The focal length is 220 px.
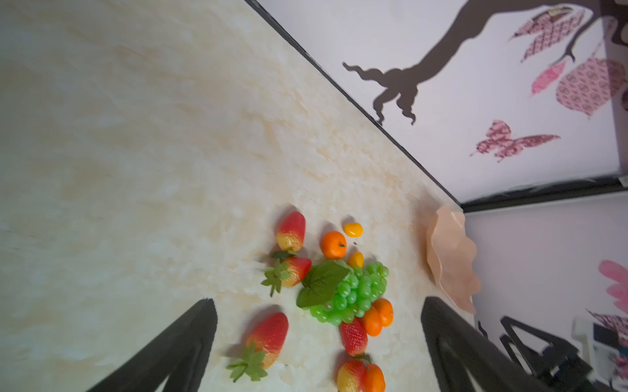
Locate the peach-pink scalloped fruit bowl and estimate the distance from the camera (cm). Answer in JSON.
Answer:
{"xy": [451, 258], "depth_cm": 64.2}

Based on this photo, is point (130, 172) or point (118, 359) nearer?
point (118, 359)

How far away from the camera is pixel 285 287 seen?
0.987 ft

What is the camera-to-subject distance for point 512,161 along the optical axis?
667mm

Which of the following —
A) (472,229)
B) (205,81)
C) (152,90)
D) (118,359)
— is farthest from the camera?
(472,229)

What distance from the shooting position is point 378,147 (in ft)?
1.771

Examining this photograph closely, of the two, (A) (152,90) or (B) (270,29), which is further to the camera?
(B) (270,29)

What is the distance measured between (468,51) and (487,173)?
447 mm

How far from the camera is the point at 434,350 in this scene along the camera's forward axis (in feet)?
0.279

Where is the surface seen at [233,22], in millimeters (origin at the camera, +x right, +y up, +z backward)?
(-128, 241, -341)

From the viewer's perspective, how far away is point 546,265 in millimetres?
667

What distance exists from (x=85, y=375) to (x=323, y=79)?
0.493 metres

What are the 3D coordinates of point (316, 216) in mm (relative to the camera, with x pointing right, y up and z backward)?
(0, -44, -363)

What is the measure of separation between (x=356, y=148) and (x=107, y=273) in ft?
1.385

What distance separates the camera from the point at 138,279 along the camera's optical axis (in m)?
0.207

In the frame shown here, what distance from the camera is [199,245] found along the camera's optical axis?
9.63 inches

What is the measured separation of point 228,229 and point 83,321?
0.439ft

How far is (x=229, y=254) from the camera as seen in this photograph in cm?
26.3
